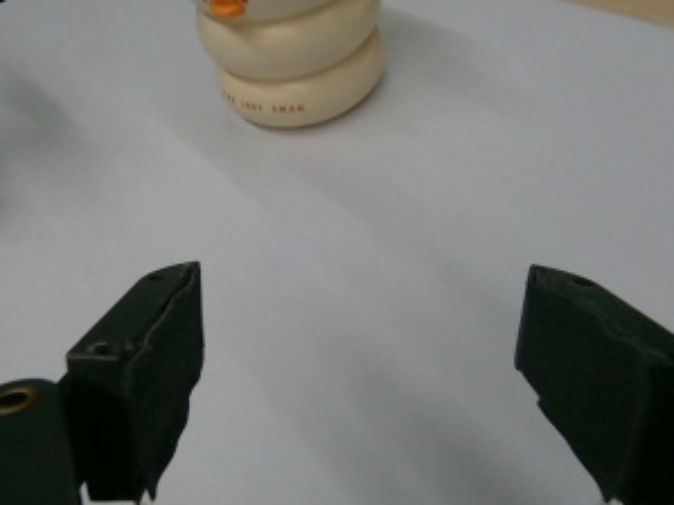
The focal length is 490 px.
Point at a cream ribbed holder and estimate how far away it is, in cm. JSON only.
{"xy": [291, 41], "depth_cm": 23.7}
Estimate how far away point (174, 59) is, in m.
0.36
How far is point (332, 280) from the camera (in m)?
0.22
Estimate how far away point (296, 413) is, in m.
0.19
